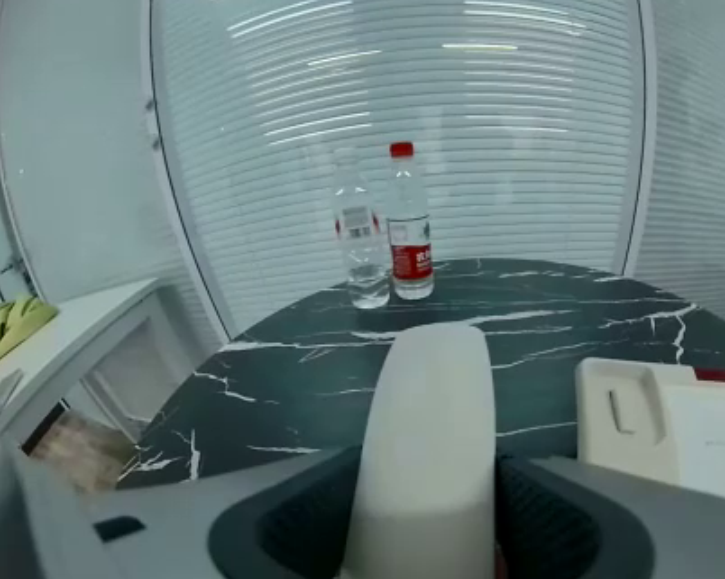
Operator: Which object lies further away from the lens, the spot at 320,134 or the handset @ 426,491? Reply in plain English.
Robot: I'd go with the spot at 320,134.
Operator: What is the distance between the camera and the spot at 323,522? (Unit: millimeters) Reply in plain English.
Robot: Approximately 74 mm.
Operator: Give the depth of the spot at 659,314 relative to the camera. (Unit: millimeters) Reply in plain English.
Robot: Somewhere near 241 mm.
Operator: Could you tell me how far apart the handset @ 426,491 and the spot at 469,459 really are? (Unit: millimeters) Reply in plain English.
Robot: About 20 mm apart.
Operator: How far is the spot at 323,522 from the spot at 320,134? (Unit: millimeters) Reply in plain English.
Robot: approx 604 mm
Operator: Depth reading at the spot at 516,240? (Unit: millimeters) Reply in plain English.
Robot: Somewhere near 532 mm.
